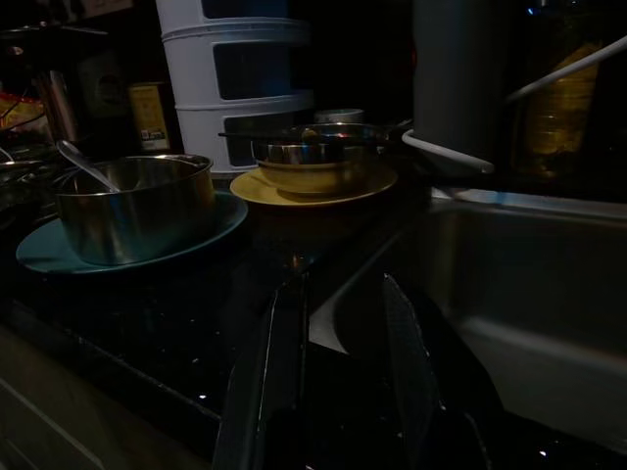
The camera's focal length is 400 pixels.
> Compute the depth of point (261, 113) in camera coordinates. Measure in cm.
about 58.4 cm
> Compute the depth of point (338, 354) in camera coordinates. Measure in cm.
about 22.8 cm
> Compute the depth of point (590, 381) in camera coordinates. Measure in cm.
about 47.3 cm
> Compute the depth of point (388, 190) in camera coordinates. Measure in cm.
about 50.7 cm
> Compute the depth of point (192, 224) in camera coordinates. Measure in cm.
about 37.0 cm
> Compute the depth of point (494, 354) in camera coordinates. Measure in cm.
about 51.9 cm
